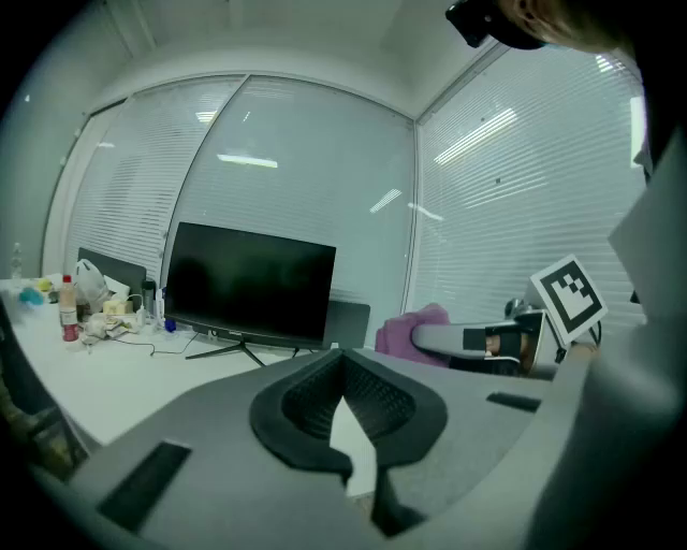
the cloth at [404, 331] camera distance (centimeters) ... 18.2
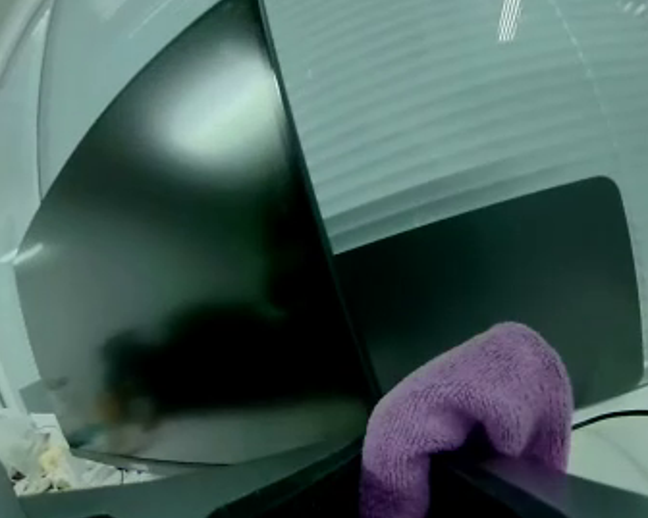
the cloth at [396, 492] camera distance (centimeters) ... 7.3
